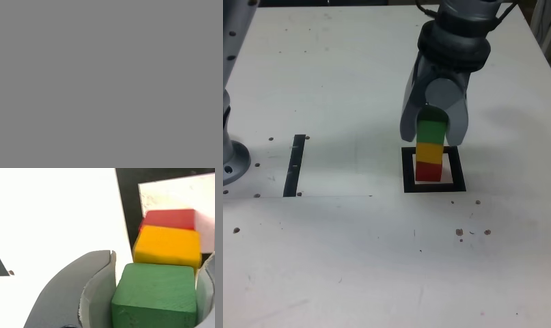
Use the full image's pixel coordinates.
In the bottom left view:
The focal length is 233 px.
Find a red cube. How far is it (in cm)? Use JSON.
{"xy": [168, 218], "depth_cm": 18.3}
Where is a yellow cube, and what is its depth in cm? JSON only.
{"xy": [168, 246], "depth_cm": 14.0}
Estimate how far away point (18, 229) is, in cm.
25.7
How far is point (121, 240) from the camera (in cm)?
23.1
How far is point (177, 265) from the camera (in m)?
0.132
